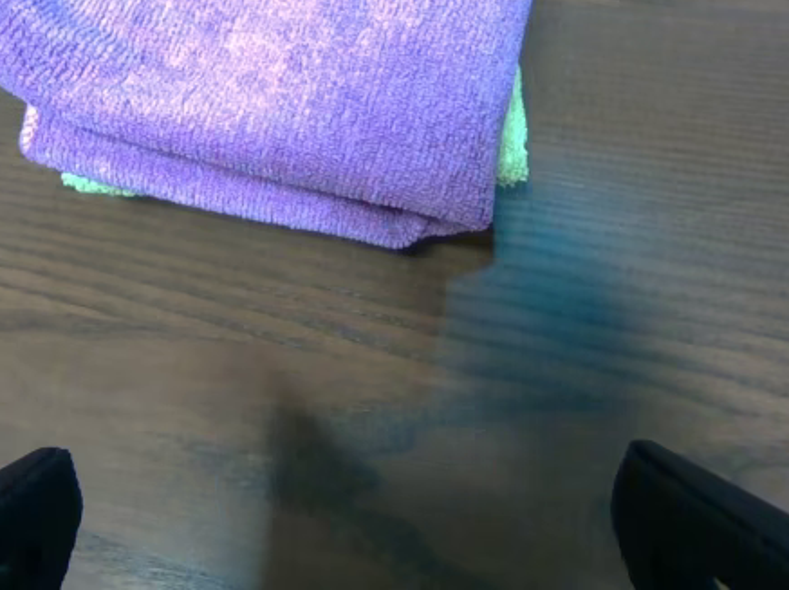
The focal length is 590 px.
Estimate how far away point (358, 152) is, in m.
0.151
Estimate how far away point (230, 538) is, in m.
0.167
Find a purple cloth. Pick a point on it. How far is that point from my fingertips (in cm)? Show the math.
Where the fingertips would meet: at (327, 473), depth ≈ 9.5 cm
Purple cloth: at (264, 82), depth ≈ 15.0 cm
Ahead = object depth − fingertip depth = 15.0 − 9.5 = 5.5 cm
Right of the fingertips ≈ -1.7 cm
Down from the fingertips ≈ -8.1 cm
Distance = √(ahead² + right² + down²) = √(5.5² + (-1.7)² + (-8.1)²) = 9.9 cm
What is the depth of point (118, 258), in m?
0.216
